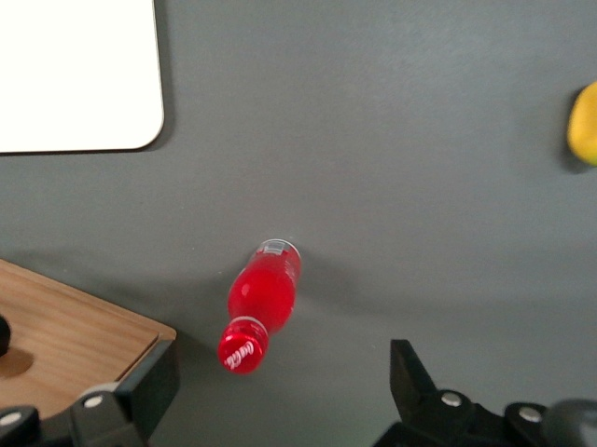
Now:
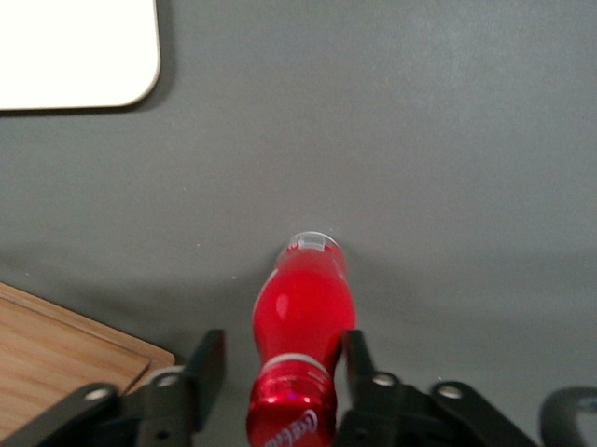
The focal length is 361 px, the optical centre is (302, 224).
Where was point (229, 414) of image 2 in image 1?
[217, 376]
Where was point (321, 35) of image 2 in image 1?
[282, 96]
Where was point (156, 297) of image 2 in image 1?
[161, 288]
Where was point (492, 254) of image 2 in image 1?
[411, 256]
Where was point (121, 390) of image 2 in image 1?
[140, 352]
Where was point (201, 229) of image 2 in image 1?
[195, 237]
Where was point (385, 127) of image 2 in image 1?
[330, 162]
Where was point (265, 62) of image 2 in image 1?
[241, 115]
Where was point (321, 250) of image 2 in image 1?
[278, 253]
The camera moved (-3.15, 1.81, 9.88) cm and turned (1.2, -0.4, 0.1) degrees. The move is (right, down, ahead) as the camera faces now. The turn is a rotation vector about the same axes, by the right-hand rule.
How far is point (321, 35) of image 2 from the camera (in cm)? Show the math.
Same point in image 1: (282, 96)
Lens distortion: small
With the camera's turn undone = (282, 96) rotated by (-1.2, 0.4, -0.1) degrees = (284, 105)
Shift in y = 105 − 35 = 70 px
Pixels from centre = 105 − 224 = -119 px
Depth = (focal length × move down − pixels from centre × move ahead) ÷ shift = (361 × 1.81 − (-119) × 9.88) ÷ 70 = (653.41 − (-1175.72)) ÷ 70 = 1829.13 ÷ 70 = 26.1 cm
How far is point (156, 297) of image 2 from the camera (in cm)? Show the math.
Same point in image 1: (161, 288)
Lens distortion: small
With the camera's turn undone = (161, 288) rotated by (-1.2, 0.4, -0.1) degrees = (163, 296)
Shift in x = 163 − 156 = 7 px, too small to triangulate
Depth ≈ 29.4 cm
